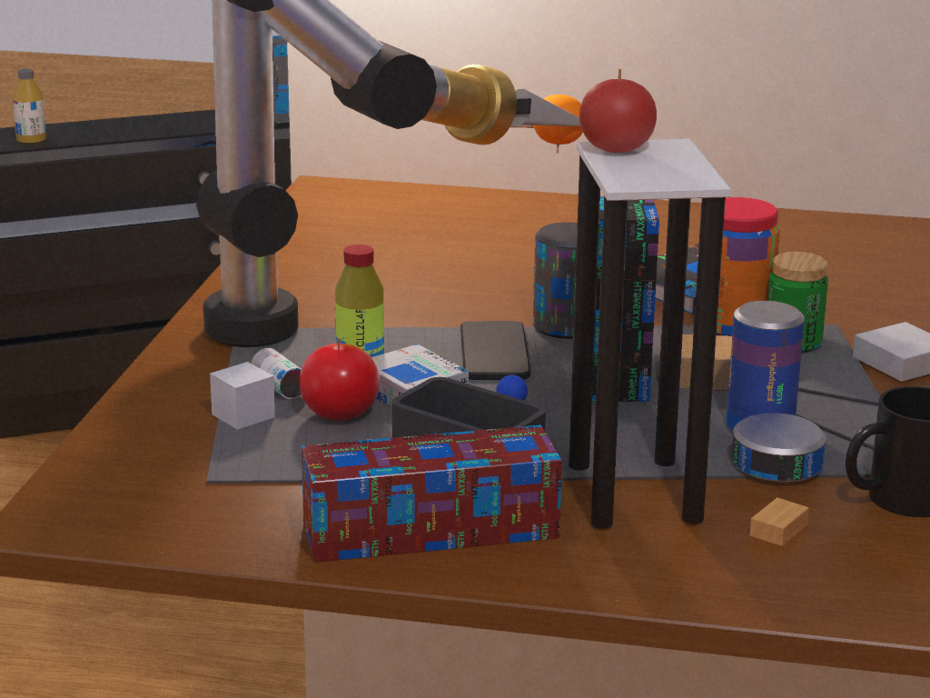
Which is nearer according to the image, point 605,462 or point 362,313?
point 605,462

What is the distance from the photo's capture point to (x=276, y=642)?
121.75 inches

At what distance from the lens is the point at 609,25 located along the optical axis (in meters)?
2.36

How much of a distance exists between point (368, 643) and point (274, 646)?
333 millimetres

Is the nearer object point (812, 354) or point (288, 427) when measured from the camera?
point (288, 427)

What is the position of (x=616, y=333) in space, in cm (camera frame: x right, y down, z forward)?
(12.6, -1.3, 153.4)

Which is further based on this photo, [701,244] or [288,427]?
[288,427]

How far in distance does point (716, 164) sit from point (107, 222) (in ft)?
5.50

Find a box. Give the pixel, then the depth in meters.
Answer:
(895,351), 1.905 meters

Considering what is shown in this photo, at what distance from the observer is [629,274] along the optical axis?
1.79 meters

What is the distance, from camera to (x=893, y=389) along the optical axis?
1661mm

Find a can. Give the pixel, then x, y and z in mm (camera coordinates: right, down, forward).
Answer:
(764,360), at (280, 11, 1730)

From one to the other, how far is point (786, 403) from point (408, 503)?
41.5 centimetres

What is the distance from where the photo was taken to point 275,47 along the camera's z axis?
3.71 meters

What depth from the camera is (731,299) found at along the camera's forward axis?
197.7cm

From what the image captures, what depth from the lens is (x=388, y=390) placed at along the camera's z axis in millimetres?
1826

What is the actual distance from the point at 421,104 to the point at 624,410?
376mm

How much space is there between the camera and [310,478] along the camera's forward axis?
5.045 ft

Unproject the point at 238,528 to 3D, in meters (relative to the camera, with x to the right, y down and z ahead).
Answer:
(-0.197, 0.156, 1.606)
